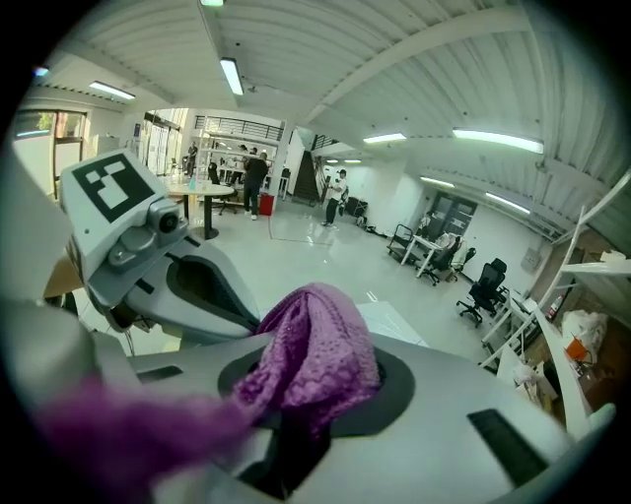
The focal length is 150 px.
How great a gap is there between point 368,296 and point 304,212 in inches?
148.54

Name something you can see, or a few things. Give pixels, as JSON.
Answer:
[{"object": "purple cloth", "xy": [317, 357]}]

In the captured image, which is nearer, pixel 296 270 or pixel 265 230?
pixel 296 270

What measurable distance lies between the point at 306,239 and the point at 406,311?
2242mm

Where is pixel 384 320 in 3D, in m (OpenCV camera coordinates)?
(0.098, 0.102, 0.205)

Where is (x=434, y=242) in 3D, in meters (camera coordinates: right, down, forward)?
(2.714, -0.258, 3.009)

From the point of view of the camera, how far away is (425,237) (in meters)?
3.002

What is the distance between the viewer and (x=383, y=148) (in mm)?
3816

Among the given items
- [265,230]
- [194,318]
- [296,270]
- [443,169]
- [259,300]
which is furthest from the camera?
[443,169]

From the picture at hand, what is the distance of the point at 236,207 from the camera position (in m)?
3.808

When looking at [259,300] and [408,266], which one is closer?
[259,300]

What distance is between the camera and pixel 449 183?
129.93 inches

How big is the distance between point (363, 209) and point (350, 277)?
411.4 cm

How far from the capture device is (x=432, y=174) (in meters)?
3.941

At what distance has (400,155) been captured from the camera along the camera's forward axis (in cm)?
381.8

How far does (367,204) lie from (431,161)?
2.671 m

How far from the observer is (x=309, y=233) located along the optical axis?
11.269 ft

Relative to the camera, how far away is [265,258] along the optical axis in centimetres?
208.9
